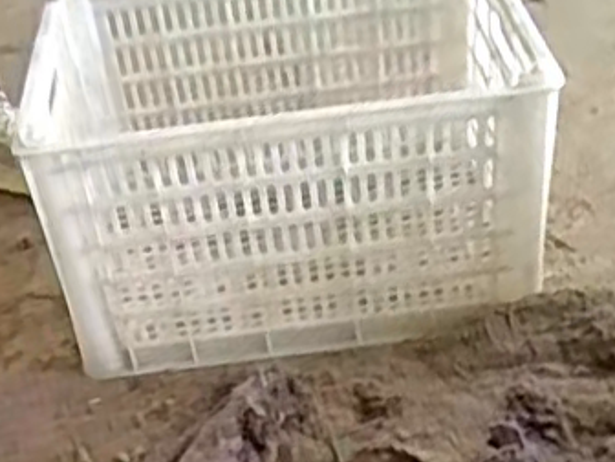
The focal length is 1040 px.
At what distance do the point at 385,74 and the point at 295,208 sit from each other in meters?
0.337

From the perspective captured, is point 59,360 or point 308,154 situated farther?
point 59,360

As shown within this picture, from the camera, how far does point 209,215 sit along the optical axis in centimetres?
93.7

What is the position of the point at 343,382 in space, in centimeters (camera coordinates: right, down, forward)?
(3.3, 14.2, 97.1)

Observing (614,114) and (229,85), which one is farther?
(614,114)

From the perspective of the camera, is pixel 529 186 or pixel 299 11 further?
pixel 299 11

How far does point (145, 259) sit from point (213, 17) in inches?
12.10

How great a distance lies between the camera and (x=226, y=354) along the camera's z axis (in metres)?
1.037

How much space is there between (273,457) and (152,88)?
467 mm

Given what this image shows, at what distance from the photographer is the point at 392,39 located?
3.916ft

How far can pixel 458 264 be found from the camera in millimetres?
1001

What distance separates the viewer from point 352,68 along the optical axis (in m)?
1.211

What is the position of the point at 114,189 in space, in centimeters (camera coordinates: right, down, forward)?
(-16.9, -3.6, 91.0)

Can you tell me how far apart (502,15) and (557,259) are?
0.258 meters

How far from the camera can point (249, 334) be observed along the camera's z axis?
1031 millimetres

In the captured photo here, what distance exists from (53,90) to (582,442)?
0.587m

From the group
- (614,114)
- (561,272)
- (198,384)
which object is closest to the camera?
(198,384)

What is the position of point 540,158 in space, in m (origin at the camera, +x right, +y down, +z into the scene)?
(0.207, -0.064, 0.934)

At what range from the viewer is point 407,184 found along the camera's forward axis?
941 millimetres

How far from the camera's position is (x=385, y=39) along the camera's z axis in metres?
1.192

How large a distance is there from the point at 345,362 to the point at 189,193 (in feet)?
0.750

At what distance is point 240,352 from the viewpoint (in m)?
1.040

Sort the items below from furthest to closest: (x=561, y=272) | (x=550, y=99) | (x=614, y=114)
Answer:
(x=614, y=114) → (x=561, y=272) → (x=550, y=99)
